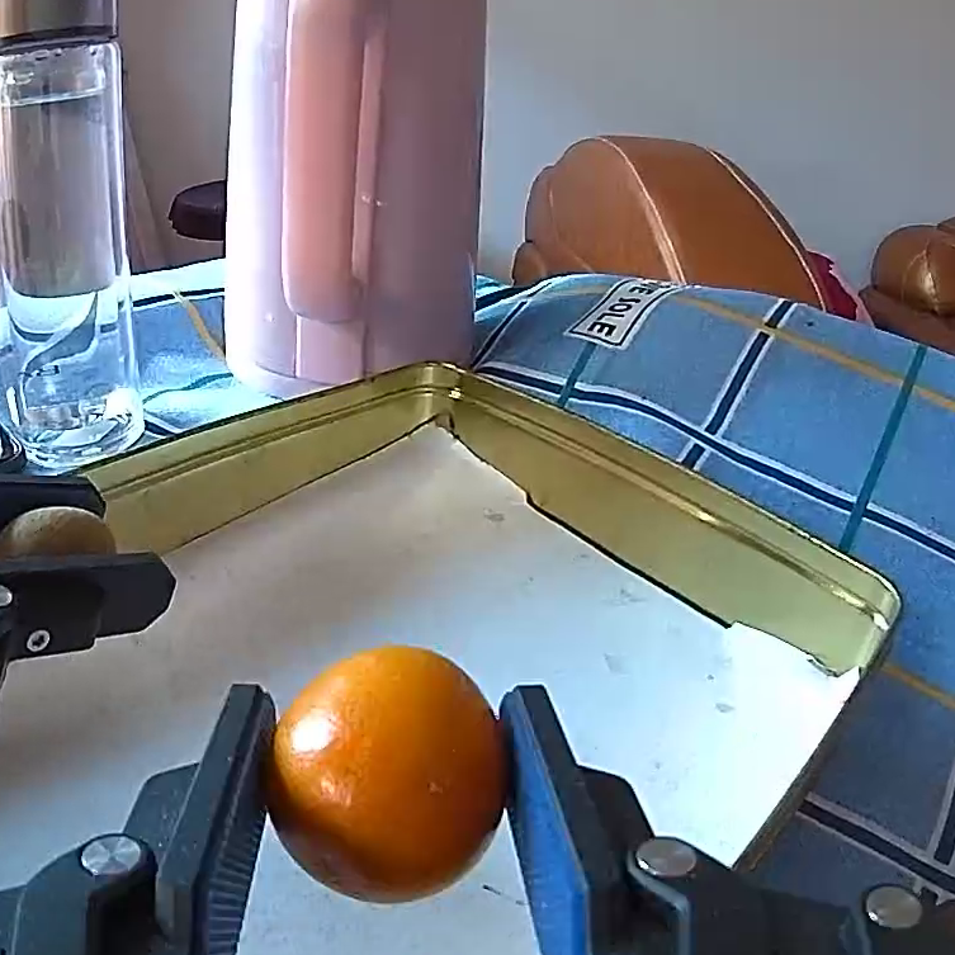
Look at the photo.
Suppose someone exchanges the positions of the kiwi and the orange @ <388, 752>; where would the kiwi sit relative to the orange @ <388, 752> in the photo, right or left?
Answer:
right
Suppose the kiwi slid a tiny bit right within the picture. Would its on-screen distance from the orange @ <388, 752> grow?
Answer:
no
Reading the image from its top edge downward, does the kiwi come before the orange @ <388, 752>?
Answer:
yes
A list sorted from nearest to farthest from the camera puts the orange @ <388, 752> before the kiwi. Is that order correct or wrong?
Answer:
correct
